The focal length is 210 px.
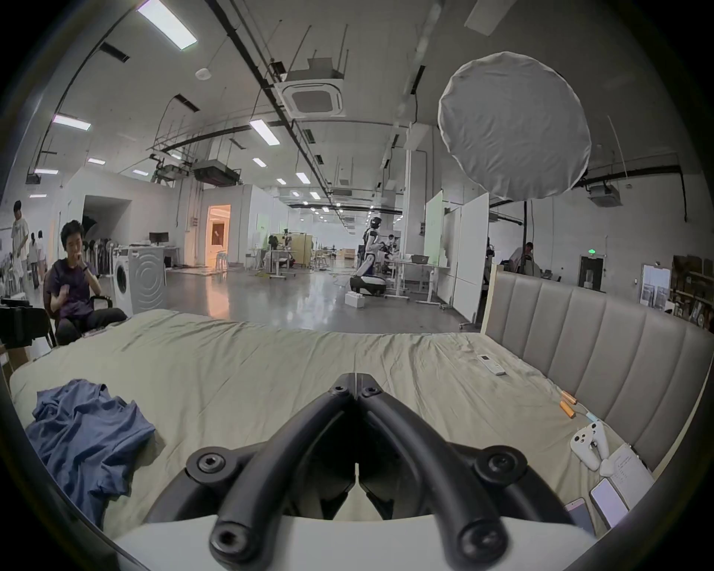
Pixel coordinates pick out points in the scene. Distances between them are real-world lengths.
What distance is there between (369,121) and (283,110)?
112.51 inches

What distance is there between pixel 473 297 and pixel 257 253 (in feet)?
20.857

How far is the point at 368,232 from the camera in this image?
13.347 ft

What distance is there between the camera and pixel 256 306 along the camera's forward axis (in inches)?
118.69

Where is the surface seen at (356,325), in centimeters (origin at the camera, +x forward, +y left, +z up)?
(252.4, 0.8, -47.6)

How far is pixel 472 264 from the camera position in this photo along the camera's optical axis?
2.679 m

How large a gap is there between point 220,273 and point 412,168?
650.5cm

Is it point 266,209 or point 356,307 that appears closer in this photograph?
point 356,307

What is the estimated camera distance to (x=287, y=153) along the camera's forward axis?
6.000 metres

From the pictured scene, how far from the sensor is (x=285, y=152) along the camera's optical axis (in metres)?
5.946

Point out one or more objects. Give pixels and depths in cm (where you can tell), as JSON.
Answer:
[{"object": "remote", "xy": [491, 364], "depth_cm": 67.7}, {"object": "padded headboard", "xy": [579, 348]}, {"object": "shirt", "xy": [84, 429]}, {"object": "white game controller", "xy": [589, 444]}]

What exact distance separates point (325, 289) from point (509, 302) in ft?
12.935

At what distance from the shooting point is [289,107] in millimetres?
2594

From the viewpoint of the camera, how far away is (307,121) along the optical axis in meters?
5.140

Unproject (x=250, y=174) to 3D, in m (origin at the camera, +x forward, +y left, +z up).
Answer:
(6.472, 3.961, 4.134)

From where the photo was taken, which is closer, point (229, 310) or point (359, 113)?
point (229, 310)

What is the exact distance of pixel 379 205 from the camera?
23.866ft
